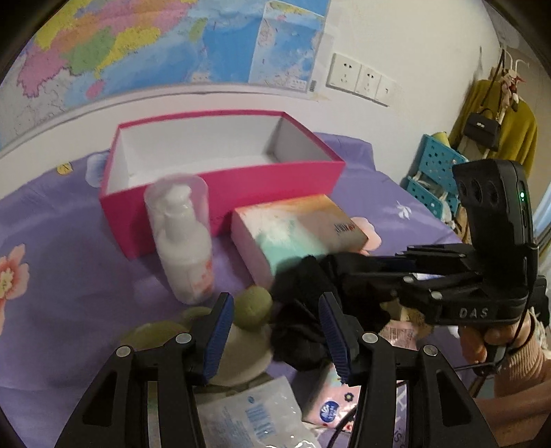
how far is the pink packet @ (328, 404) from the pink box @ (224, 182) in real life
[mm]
213
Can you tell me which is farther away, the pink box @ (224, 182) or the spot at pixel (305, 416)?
pink box @ (224, 182)
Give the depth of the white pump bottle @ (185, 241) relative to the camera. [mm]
139
